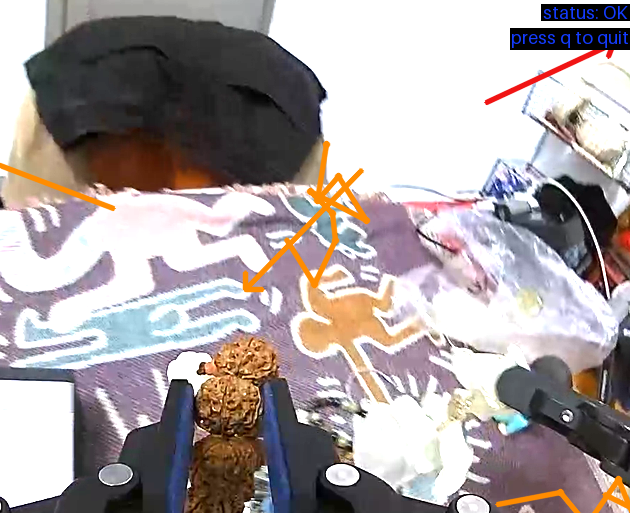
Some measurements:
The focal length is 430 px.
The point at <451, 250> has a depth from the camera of 51 cm.
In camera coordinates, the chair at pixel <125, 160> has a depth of 61 cm.
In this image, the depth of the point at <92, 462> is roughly 24 cm.
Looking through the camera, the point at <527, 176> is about 78 cm away.
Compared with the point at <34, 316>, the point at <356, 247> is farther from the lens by 22 cm.
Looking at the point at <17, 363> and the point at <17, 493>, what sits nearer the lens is the point at <17, 493>.
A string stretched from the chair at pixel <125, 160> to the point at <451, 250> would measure 49 cm.
